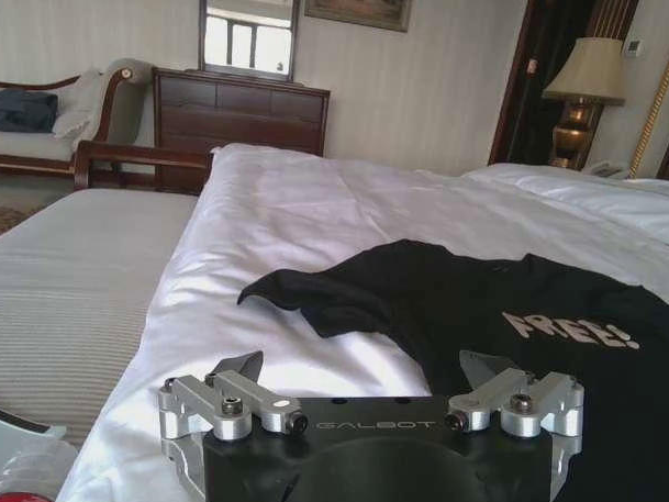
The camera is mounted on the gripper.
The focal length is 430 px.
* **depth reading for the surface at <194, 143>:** 296.8 cm
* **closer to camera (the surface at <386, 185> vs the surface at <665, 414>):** the surface at <665, 414>
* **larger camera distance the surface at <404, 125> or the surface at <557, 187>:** the surface at <404, 125>
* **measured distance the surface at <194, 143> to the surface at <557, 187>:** 233.4 cm
